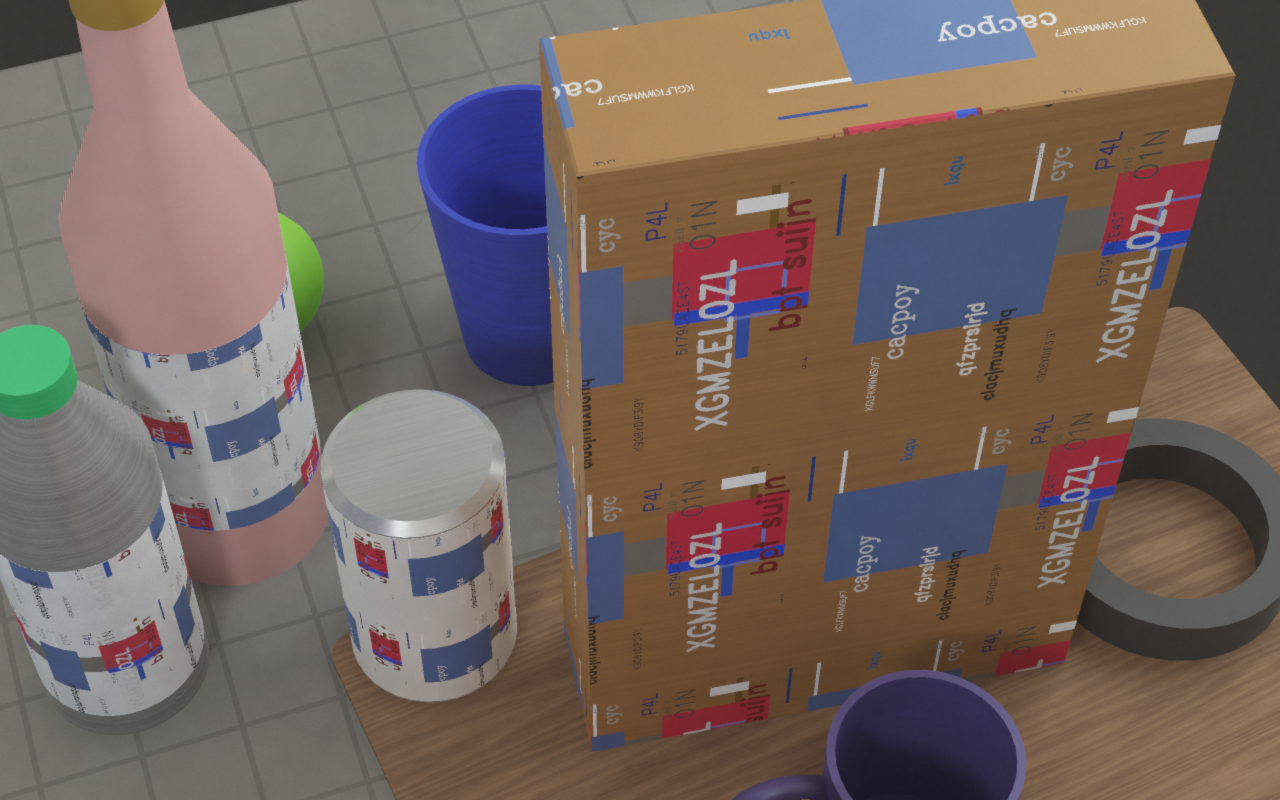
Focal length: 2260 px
[request] From this vantage point, how far off is the box near (853, 335) (inches)?
[reply] about 27.6 inches
[request] Estimate the distance from the camera to the can near (422, 543). (Unit: inches)
[reply] about 31.3 inches
[request] Roughly how far is the box near (853, 335) from the can near (422, 543) in the actual scene (inches)?
[reply] about 7.3 inches
[request] What's the camera's distance to the bottle near (91, 546) (inches)?
[reply] about 30.8 inches
[request] If I'm looking through this camera, how far away is the surface at (235, 372) (inches)?
[reply] about 32.4 inches
[request] Report the depth value at the surface at (109, 39). (Unit: inches)
[reply] about 28.2 inches
